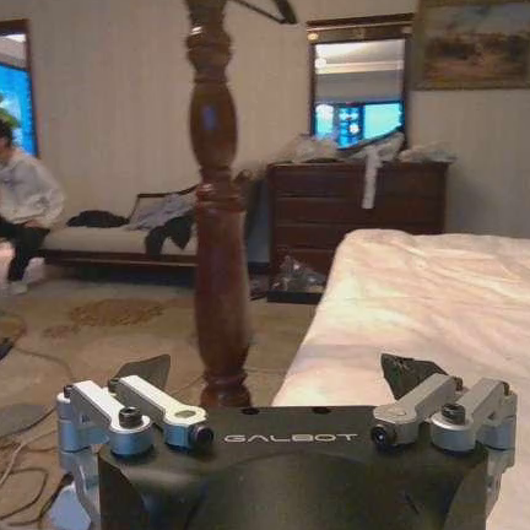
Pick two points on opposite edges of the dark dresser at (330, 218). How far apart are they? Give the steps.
Physical size: about 114.5 cm
Edge pixels: (270, 219), (443, 217)
Size in the image = sqrt((443 - 270)^2 + (219 - 217)^2) = 173 px
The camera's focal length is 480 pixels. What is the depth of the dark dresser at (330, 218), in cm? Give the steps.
Distance from the camera = focal length * physical size / size in the image = 480 * 114.5 / 173 = 317.7 cm
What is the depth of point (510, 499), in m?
0.389
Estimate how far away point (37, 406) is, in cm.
182.7
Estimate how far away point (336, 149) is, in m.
3.307
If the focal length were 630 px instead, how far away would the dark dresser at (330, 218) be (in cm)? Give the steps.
Distance from the camera = focal length * physical size / size in the image = 630 * 114.5 / 173 = 417.0 cm
